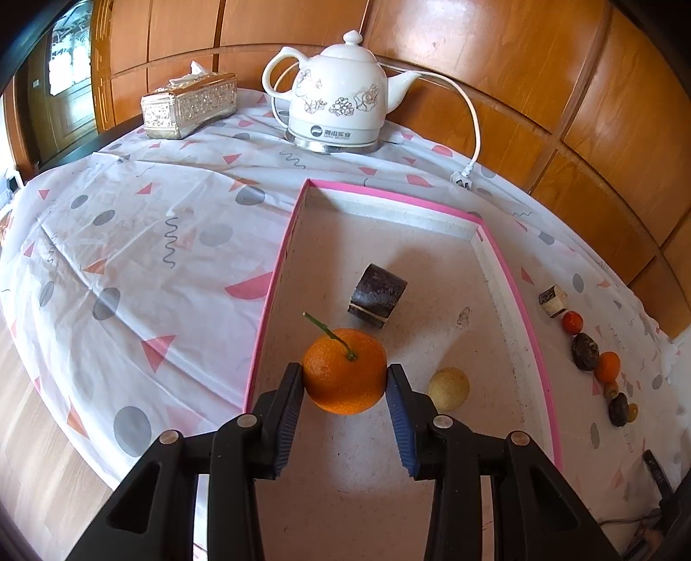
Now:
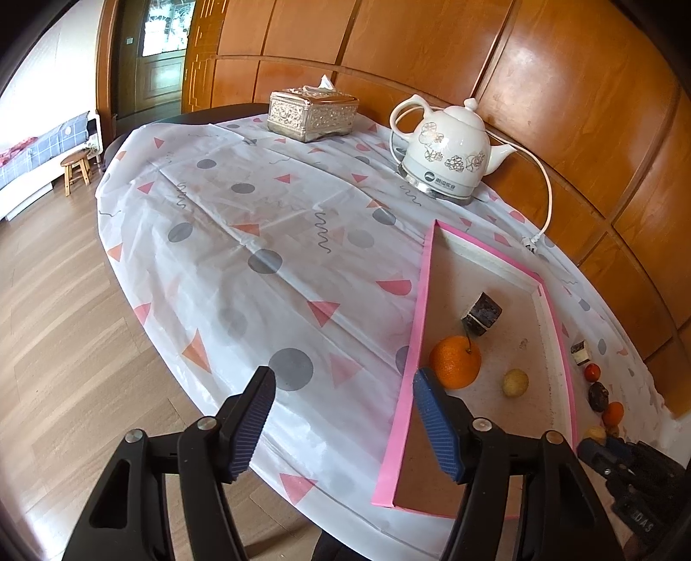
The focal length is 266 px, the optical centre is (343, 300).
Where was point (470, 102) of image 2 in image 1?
[350, 36]
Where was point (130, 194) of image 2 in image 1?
[19, 263]
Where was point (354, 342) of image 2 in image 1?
[192, 385]
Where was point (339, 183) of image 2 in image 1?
[199, 173]
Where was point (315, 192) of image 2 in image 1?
[173, 194]
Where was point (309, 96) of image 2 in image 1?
[174, 89]
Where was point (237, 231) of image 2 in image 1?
[86, 274]
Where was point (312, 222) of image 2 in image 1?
[161, 234]
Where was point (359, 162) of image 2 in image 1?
[235, 141]
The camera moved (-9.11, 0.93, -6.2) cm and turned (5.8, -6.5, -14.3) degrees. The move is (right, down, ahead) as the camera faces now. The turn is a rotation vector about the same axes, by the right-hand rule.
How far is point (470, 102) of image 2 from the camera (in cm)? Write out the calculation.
Same point in image 1: (350, 36)
Lens distortion: too large to triangulate
Estimated depth ≈ 31.7 cm
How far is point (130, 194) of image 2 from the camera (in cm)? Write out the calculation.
Same point in image 1: (19, 263)
Lens distortion: too large to triangulate
Estimated depth ≈ 24.3 cm
